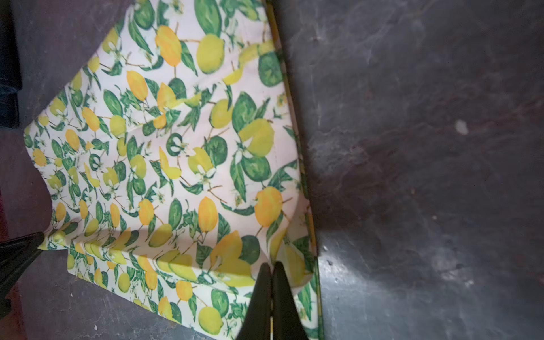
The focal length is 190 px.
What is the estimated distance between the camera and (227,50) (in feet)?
0.40

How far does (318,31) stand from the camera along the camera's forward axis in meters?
0.11

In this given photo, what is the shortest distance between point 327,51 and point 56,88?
1.237ft

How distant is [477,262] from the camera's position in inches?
3.36

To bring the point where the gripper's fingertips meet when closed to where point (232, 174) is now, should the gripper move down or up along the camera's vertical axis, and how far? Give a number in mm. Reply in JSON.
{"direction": "up", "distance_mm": 45}

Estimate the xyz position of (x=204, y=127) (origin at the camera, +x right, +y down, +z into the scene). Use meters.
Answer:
(-0.047, -0.027, 0.141)

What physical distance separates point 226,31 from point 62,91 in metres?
0.22

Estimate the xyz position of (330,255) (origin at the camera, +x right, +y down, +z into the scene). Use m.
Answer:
(0.037, 0.050, 0.115)

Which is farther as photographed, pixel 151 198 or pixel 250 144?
pixel 151 198

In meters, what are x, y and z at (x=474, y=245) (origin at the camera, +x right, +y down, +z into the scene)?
(0.093, 0.033, 0.085)

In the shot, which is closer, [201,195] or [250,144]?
[250,144]

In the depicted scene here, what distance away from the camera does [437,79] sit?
0.284ft

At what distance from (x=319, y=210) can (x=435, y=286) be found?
0.206 ft

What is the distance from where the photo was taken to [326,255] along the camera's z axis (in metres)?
0.12

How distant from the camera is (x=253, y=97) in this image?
12.0cm

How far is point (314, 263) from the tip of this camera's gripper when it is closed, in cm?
3.6

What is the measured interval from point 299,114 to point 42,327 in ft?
2.16

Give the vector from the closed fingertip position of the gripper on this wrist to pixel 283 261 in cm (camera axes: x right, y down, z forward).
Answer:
(0.9, -0.3, 0.6)

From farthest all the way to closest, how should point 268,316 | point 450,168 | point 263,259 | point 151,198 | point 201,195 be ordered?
point 151,198, point 201,195, point 263,259, point 450,168, point 268,316

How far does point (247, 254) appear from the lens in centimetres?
12.4

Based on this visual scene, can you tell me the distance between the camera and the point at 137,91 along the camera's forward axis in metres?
0.17

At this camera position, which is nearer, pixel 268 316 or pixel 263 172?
pixel 268 316

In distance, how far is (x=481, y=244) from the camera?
3.32 inches

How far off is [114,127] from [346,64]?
0.22m

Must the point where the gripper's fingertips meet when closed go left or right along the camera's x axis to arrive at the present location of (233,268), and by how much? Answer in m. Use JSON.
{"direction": "left", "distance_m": 0.021}

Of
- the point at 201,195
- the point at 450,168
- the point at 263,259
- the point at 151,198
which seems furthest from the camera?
the point at 151,198

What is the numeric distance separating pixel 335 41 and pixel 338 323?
15.4cm
